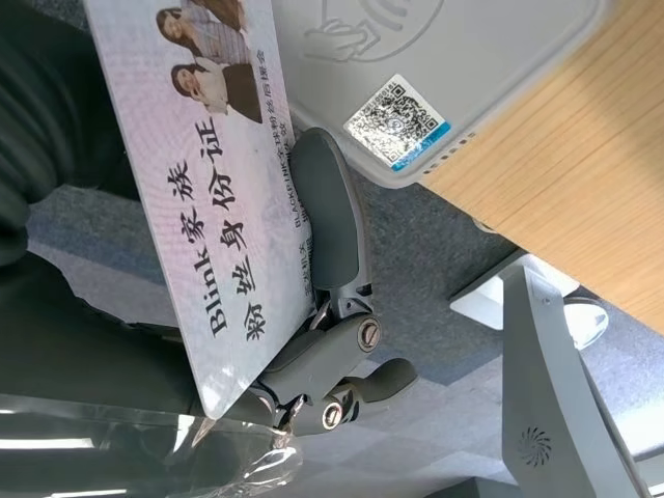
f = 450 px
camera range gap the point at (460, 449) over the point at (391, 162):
2.37 m
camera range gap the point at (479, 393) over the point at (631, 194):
1.81 m
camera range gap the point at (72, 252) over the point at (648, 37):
1.10 m
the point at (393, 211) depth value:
1.20 m
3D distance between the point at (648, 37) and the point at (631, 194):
0.07 m
